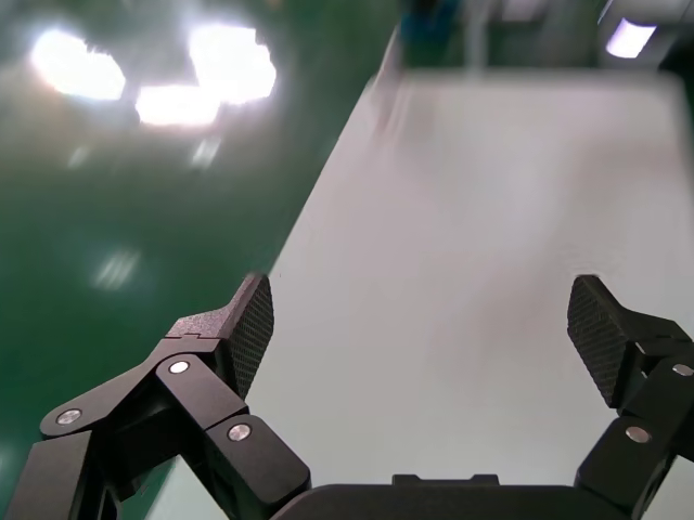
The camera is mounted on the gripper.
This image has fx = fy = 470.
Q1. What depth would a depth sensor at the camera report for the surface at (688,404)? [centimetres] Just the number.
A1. 8.5

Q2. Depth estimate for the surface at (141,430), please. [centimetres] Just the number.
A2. 10.2

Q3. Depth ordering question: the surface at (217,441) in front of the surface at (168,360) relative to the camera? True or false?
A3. true

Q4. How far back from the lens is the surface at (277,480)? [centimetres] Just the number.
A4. 7.6

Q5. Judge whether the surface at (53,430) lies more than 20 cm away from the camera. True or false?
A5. false

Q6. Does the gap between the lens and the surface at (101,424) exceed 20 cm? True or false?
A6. false

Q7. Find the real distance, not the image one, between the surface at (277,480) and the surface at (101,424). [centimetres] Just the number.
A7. 4.1

